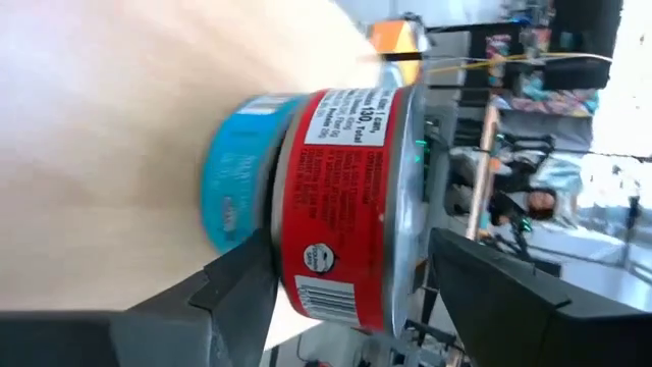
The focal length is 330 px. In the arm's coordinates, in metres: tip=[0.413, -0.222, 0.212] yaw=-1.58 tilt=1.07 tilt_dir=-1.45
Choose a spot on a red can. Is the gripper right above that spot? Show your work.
Red can: pixel (341, 204)
Going straight down, the gripper lands at: (251, 217)
Error right in the picture ≈ -0.010 m, after correcting for the viewing angle (in raw pixels, the point is right of the landing spot)
Error up in the picture ≈ 0.015 m
Picture right, in the arm's axes = (cos(yaw), sin(yaw)) = (cos(-1.58), sin(-1.58)) = (-0.009, -1.000)
Picture up, in the arm's axes = (-sin(yaw), cos(yaw)) = (1.000, -0.009)
Move = error right · picture right + error up · picture up = -0.010 · (-0.009, -1.000) + 0.015 · (1.000, -0.009) = (0.015, 0.010) m
Target = tip + move = (0.413, -0.222) + (0.015, 0.010) = (0.428, -0.212) m
Length of the move = √(0.015² + 0.010²) = 0.018 m
Lined up (within 0.02 m)? 0.018 < 0.02, so yes
